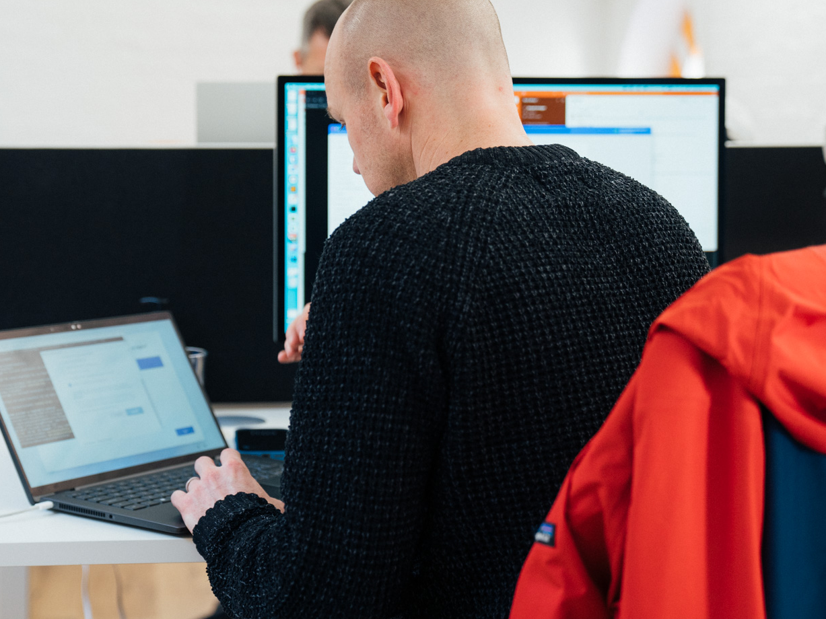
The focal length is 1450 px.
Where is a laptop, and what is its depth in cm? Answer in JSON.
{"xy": [103, 415], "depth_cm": 166.8}
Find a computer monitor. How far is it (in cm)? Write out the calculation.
Position in the image: (550, 112)
Endpoints: (277, 189), (725, 127)
Span in the image = √((725 − 277)² + (189 − 127)²) = 452 px
True span ≈ 58.9 cm
Depth = focal length × true span ÷ span in the image = 1450 × 58.9 ÷ 452 = 188.9 cm
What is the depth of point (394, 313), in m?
1.271
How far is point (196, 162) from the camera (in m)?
2.071
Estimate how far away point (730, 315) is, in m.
1.058
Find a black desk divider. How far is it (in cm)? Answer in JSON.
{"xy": [121, 250], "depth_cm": 205.7}
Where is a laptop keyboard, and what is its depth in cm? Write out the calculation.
Position in the image: (163, 486)
Endpoints: (64, 495), (283, 466)
Span in the image = √((283 − 64)² + (495 − 466)²) = 221 px
True span ≈ 24.4 cm
Depth = focal length × true span ÷ span in the image = 1450 × 24.4 ÷ 221 = 160.1 cm
